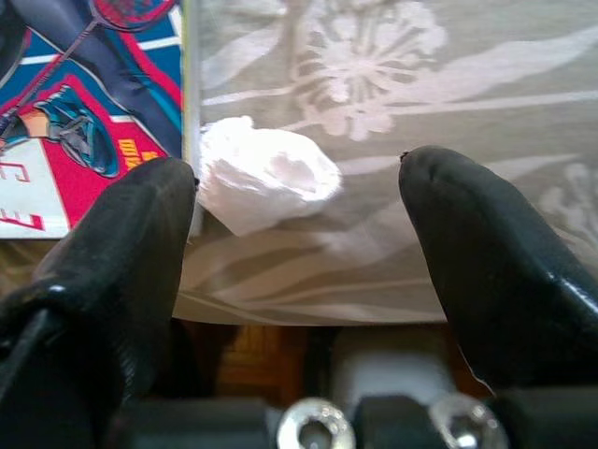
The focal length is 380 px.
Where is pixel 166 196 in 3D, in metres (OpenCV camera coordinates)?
(-0.026, -0.005, 0.074)

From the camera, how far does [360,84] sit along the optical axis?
13.9cm

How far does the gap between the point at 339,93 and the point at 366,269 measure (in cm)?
7.1

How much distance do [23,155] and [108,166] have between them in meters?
0.038

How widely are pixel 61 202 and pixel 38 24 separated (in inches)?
2.75

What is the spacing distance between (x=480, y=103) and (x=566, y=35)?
0.115 ft

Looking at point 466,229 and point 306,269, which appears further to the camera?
point 306,269

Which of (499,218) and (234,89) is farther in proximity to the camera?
(234,89)

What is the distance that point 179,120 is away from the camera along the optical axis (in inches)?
5.67

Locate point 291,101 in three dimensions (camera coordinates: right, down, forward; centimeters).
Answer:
(-0.2, -4.6, 14.3)

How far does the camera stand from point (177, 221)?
8.1 centimetres

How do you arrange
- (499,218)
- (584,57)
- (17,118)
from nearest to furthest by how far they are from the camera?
(499,218) < (584,57) < (17,118)

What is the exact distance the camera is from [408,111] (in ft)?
0.448

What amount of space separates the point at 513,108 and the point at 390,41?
1.97 inches

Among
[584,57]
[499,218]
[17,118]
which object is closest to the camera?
[499,218]

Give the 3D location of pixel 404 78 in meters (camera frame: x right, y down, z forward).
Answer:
(0.039, -0.053, 0.136)

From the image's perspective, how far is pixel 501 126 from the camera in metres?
0.133

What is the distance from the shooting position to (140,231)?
61 millimetres

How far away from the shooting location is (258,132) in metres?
0.138

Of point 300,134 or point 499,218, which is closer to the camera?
point 499,218

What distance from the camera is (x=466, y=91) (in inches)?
5.26

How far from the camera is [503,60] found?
131 millimetres

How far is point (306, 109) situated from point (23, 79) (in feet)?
0.378
